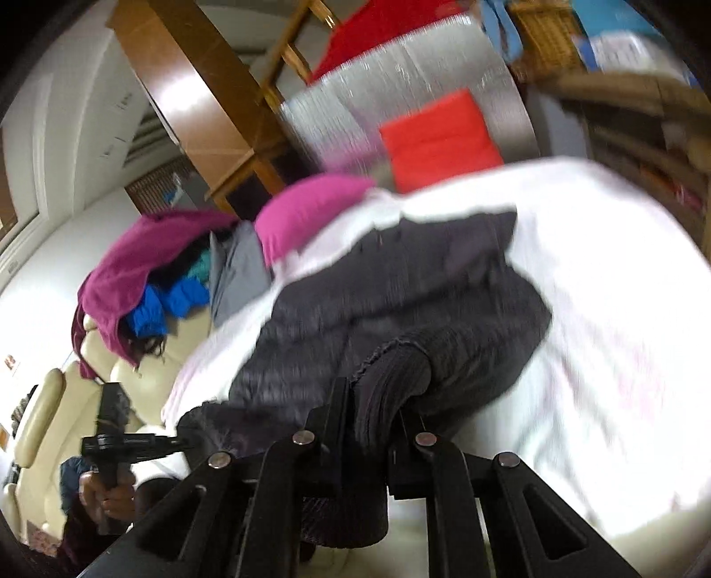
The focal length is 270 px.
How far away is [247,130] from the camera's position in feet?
3.17

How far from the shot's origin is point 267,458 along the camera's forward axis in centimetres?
6.8

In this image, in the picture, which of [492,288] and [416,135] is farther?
[416,135]

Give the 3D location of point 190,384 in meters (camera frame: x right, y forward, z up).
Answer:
(-0.472, 0.636, -0.197)

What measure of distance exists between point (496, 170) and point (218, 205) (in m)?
1.31

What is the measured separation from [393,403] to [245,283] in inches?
36.02

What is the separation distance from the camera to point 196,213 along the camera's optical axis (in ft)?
3.31

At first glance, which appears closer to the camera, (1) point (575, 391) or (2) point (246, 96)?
(1) point (575, 391)

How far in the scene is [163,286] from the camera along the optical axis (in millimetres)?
826

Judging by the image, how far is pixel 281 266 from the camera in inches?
36.38

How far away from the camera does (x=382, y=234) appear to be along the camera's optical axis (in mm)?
581

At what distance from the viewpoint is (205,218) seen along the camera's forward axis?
99.1 centimetres

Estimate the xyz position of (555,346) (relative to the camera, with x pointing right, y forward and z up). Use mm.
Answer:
(191, 216, -32)

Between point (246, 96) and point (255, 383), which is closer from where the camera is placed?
point (255, 383)

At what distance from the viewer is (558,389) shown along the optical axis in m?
0.19

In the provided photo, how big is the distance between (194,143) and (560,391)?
1607mm

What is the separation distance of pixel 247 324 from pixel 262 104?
1170 mm
